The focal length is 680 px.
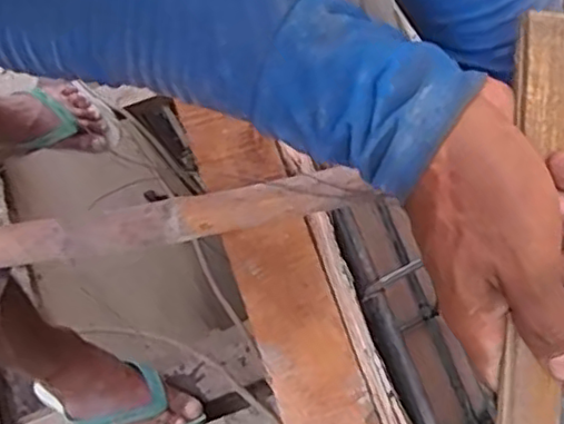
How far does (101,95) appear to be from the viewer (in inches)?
49.85

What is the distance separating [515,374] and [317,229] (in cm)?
19.5

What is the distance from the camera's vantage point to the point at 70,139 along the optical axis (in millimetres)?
1239

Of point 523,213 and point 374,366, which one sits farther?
point 374,366

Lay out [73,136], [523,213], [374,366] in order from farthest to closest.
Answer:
[73,136] → [374,366] → [523,213]

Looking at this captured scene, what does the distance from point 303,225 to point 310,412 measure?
0.119 m

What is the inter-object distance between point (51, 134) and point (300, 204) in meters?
0.909

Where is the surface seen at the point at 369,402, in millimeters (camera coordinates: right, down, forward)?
(54, 115, 404)

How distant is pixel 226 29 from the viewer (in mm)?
281

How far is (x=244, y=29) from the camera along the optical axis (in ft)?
0.917

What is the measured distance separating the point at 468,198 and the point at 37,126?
108.8cm

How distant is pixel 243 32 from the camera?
0.279 meters

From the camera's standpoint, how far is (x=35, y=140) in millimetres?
1224

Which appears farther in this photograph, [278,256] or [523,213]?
[278,256]

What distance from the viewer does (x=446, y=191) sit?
25.0 cm

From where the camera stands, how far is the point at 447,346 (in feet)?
2.139

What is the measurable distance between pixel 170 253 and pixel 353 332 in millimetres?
1279

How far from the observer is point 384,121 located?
25.3 centimetres

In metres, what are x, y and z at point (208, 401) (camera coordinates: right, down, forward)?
(-0.096, 0.259, 0.951)

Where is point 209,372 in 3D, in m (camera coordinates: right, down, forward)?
(-0.097, 0.227, 0.983)

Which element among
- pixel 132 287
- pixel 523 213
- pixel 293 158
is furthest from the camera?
pixel 132 287

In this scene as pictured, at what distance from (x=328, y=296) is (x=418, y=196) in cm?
18.0

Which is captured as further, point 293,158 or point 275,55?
point 293,158
